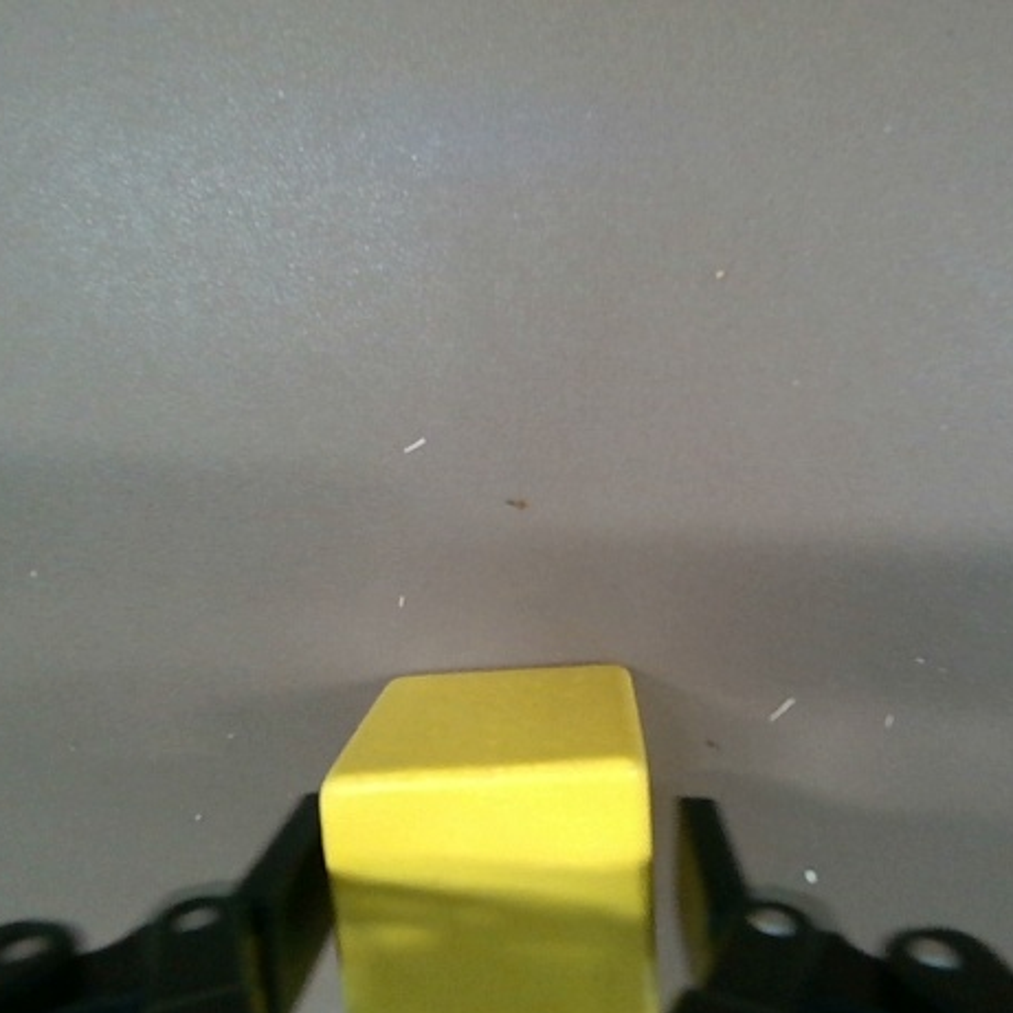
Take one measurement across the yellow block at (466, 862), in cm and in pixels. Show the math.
Real size ≈ 4.8 cm
Edge pixels: (327, 867), (648, 856)
Apparent size = √((648 − 327)² + (867 − 856)²) = 321 px
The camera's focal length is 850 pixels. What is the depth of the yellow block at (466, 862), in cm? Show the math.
Distance from the camera = focal length × real size ÷ apparent size = 850 × 4.8 ÷ 321 = 12.7 cm
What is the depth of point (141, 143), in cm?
16.1
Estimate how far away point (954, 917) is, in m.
0.178
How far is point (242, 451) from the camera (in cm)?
17.0
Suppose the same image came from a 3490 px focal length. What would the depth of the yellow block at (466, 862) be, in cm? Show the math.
Distance from the camera = focal length × real size ÷ apparent size = 3490 × 4.8 ÷ 321 = 52.2 cm
